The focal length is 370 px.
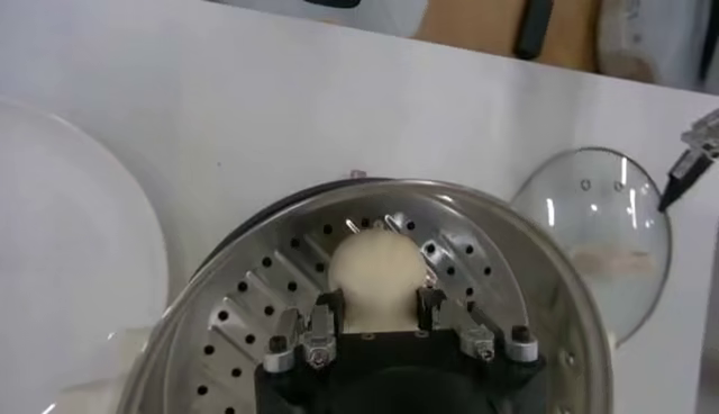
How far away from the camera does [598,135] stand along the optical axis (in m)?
0.492

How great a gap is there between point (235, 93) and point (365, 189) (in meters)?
0.246

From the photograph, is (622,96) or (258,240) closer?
(258,240)

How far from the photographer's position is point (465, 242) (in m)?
0.287

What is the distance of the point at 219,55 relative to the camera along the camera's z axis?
363mm

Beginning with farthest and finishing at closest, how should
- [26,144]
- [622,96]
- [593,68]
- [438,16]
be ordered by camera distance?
[593,68]
[438,16]
[622,96]
[26,144]

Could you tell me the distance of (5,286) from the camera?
33.6cm

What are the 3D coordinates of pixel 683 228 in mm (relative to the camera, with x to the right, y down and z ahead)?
(468, 22, 534)

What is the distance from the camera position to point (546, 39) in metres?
1.257

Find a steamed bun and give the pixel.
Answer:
(380, 273)

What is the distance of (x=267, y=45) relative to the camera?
37.4 cm

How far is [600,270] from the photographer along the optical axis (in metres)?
0.433

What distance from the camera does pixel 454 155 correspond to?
1.445ft

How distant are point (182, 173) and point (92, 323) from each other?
167mm

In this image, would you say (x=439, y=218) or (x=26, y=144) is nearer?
(x=439, y=218)

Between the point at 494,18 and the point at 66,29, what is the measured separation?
3.945ft

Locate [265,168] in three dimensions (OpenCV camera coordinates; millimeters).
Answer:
(-101, -48, 388)

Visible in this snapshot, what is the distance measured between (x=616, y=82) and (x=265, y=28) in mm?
456
